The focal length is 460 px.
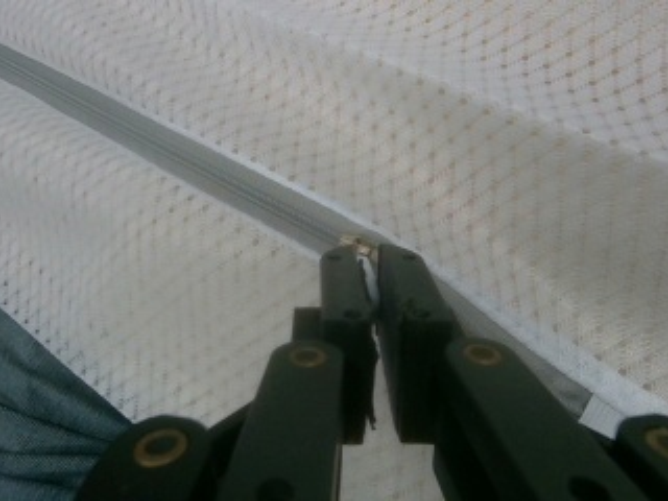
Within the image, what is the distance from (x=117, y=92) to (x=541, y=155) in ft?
0.562

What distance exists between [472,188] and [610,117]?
44 mm

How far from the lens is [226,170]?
17.7cm

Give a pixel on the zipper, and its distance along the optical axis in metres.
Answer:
(145, 140), 0.188 metres

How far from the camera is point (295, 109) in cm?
17.4

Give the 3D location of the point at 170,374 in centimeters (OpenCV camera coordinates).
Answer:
(-6.3, 4.8, 17.2)

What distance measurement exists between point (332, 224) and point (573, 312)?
82mm

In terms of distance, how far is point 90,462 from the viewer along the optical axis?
10.01 inches

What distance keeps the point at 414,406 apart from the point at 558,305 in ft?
0.261

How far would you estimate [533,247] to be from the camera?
14.0 centimetres

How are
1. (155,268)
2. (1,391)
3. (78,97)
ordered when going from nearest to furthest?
(155,268) < (78,97) < (1,391)

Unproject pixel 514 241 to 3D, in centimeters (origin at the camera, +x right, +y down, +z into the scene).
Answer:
(5.7, -0.3, 14.3)

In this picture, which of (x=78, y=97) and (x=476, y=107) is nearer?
(x=476, y=107)

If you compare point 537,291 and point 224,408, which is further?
point 224,408

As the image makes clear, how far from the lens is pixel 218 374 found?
0.168 metres

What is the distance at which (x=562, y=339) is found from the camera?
0.132 m

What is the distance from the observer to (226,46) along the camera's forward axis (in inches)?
7.28

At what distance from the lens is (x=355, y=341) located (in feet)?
0.257
